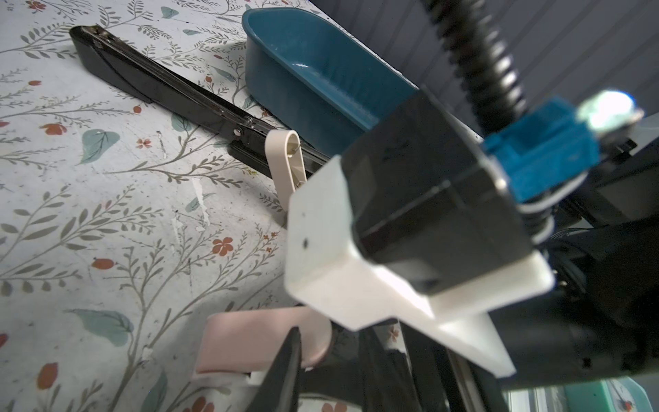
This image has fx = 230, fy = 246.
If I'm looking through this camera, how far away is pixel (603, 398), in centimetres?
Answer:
19.4
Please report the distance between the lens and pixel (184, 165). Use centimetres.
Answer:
18.6
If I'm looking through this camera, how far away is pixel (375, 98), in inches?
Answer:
13.4
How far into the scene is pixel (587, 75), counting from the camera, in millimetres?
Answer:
451
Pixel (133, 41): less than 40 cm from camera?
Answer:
yes
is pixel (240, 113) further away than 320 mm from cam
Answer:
no
